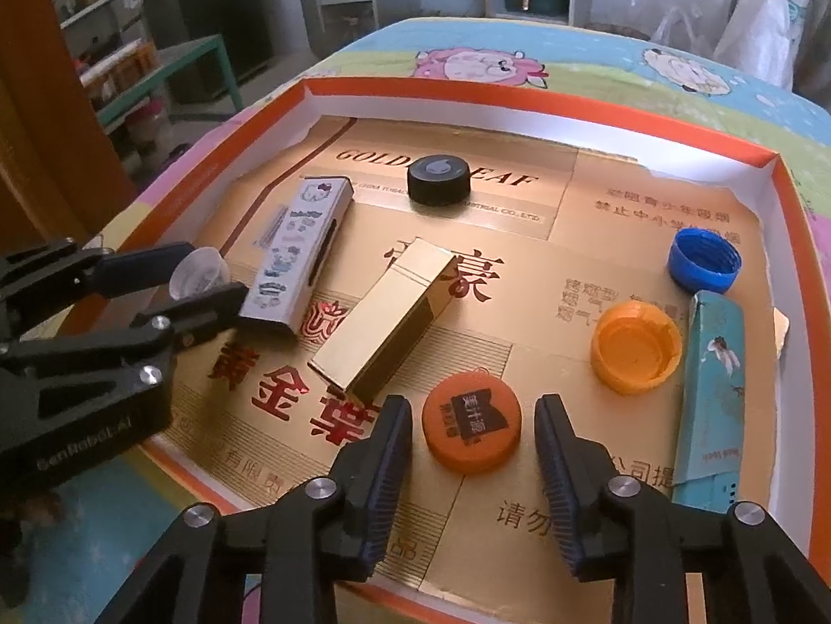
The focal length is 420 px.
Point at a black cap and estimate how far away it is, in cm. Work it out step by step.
Position in the image: (439, 179)
Edges: (406, 181), (470, 181)
Size in the image = 470 − 406 = 64 px
Actual size ≈ 2.9 cm
Depth = focal length × actual size / size in the image = 420 × 2.9 / 64 = 19.0 cm
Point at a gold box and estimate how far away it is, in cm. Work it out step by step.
Position in the image: (387, 331)
Edges: (363, 296), (417, 340)
Size in the image = √((417 − 363)² + (340 − 296)²) = 70 px
Actual size ≈ 2.3 cm
Depth = focal length × actual size / size in the image = 420 × 2.3 / 70 = 13.8 cm
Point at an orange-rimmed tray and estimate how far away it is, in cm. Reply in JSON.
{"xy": [539, 97], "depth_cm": 20.5}
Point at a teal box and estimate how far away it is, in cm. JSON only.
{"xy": [714, 382], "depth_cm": 11.7}
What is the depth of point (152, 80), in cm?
89.0
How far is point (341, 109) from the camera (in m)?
0.25
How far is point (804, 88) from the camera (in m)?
0.92
